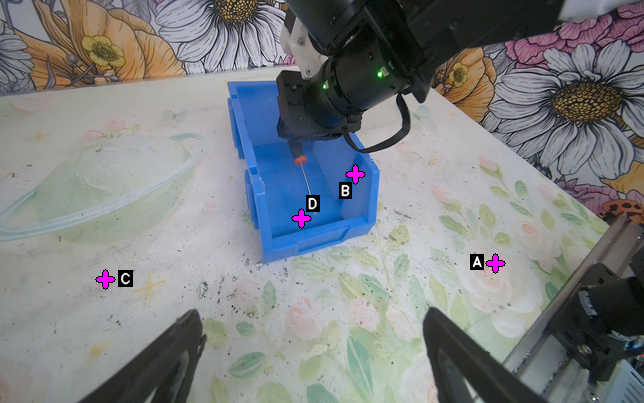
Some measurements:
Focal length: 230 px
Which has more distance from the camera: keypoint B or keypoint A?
Keypoint A
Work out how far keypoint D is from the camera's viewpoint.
35.7 centimeters
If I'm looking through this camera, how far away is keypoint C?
26.7 centimeters
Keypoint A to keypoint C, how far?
55.1 centimeters
